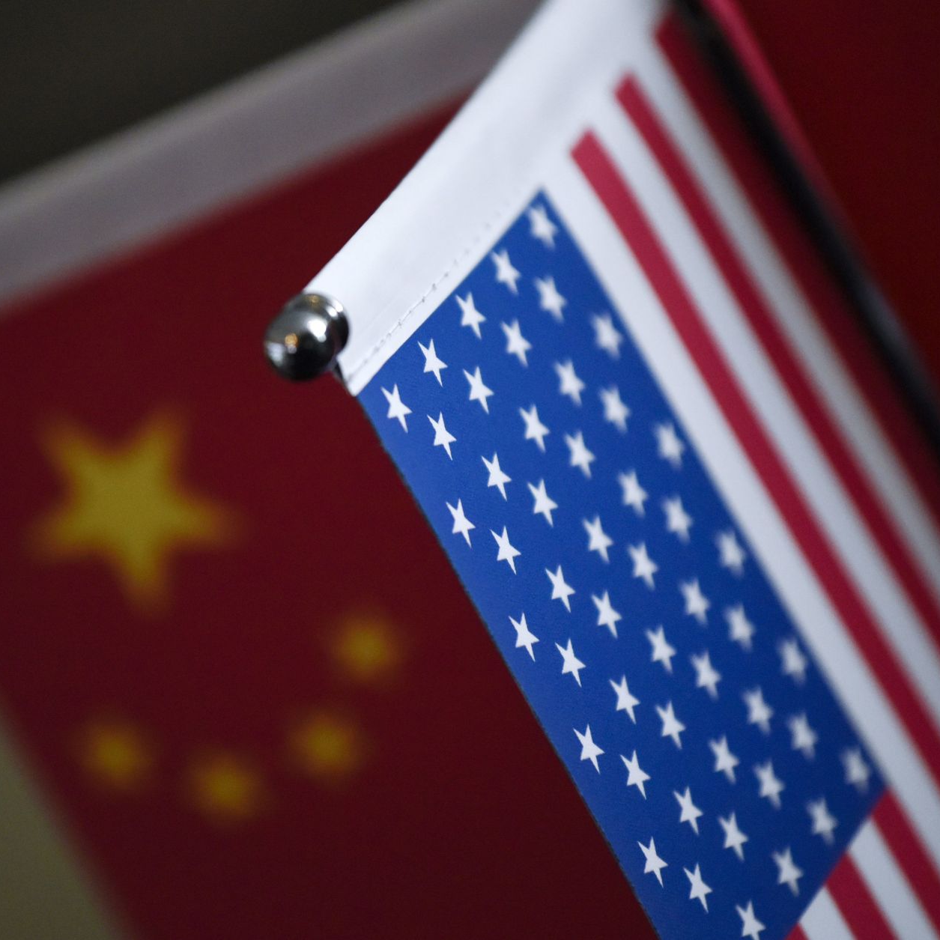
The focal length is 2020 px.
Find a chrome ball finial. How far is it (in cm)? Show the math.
Position in the image: (306, 336)
Endpoints: (279, 374), (333, 299)
Size in pixels = sqrt((333 - 279)^2 + (374 - 299)^2) = 92 px
Physical size ≈ 1.2 cm
Depth = focal length * physical size / size in pixels = 2020 * 1.2 / 92 = 26.3 cm
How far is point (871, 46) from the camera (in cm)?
31.5
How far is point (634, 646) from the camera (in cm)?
28.5
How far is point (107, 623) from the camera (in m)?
0.431
